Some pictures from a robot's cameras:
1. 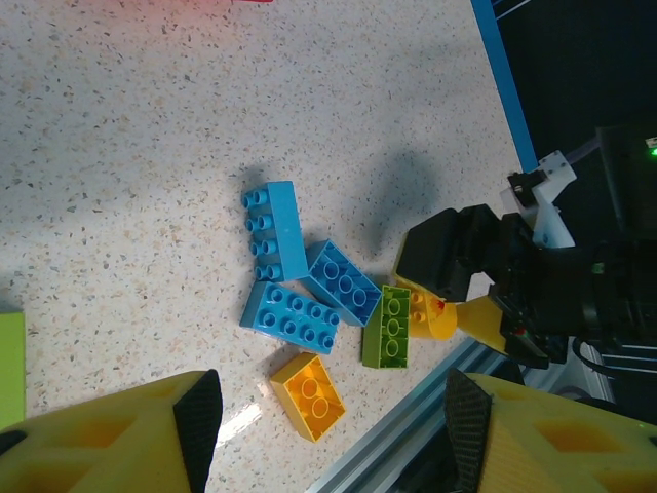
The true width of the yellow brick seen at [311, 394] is 4 cm.
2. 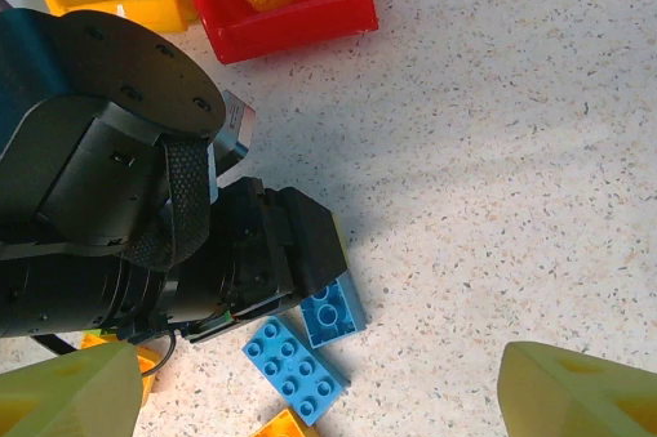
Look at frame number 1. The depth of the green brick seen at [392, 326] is 32 cm.
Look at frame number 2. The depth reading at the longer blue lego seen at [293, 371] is 31 cm.
